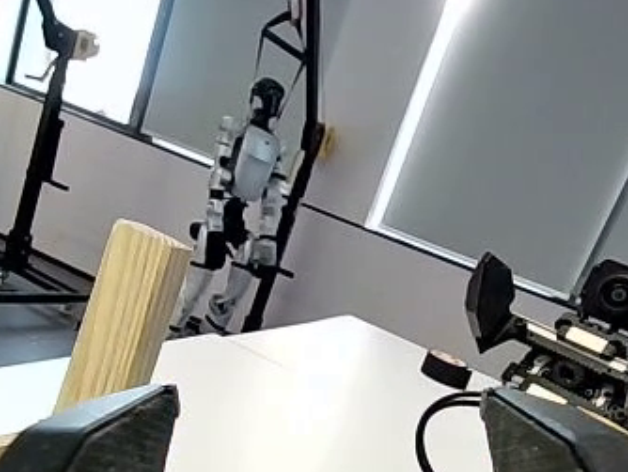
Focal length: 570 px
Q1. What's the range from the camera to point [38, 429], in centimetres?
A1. About 6.9 cm

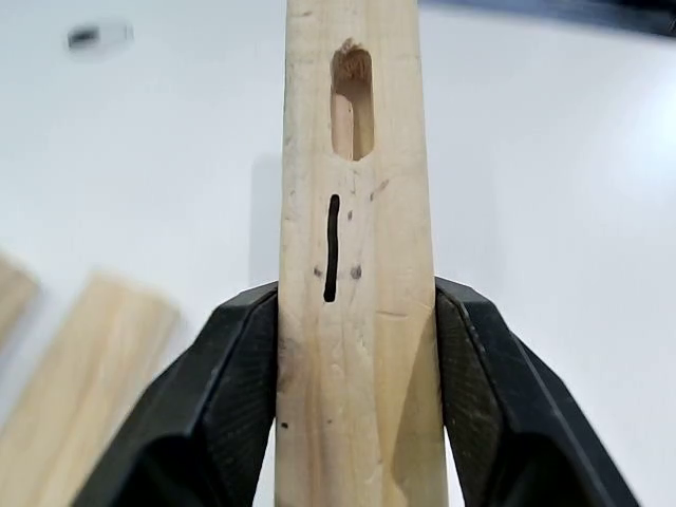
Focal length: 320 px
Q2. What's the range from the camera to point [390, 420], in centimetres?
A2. About 7.8 cm

